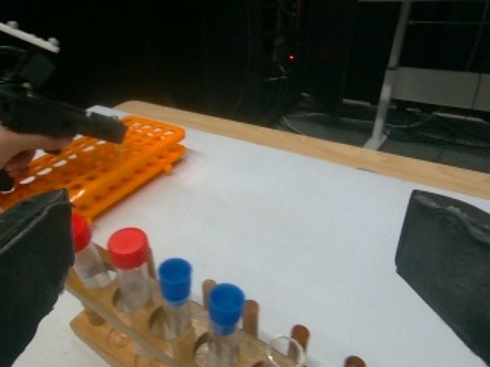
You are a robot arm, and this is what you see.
Operator: How long is the blue cap @ [225, 294] (meters)?
Robot: Judging from the image, the blue cap @ [225, 294] is about 0.022 meters long.
Operator: Is the blue cap @ [225, 294] or is the orange rack the farther one from the camera?
Robot: Out of the blue cap @ [225, 294] and the orange rack, the one further from the camera is the orange rack.
Operator: Edge to edge, how wide is the blue cap @ [225, 294] (meters)?
Robot: The estimated width of the blue cap @ [225, 294] is 0.014 meters.
Operator: How much is the width of the red cap @ [129, 240] (meters)?
Robot: The red cap @ [129, 240] measures 0.020 meters across.
